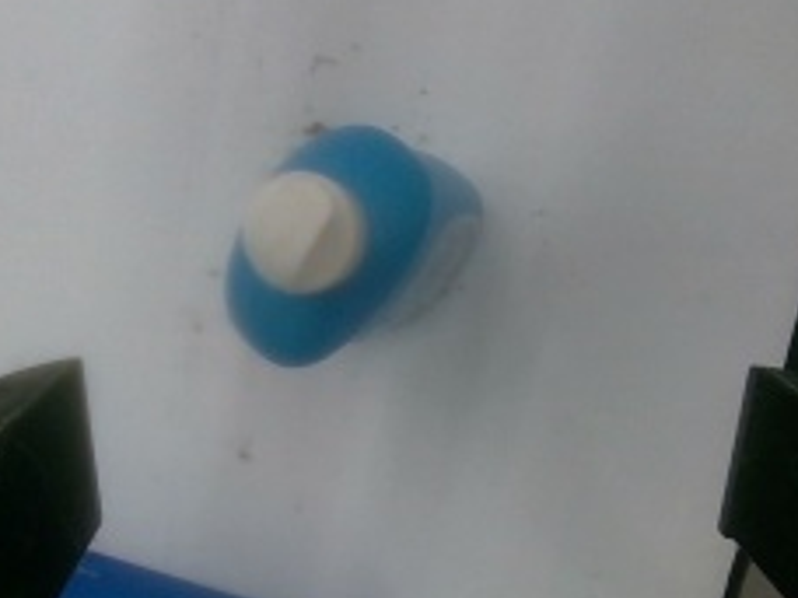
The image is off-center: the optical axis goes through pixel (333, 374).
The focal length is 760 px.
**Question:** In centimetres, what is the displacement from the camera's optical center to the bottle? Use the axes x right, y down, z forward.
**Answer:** (0.8, -4.0, 20.8)

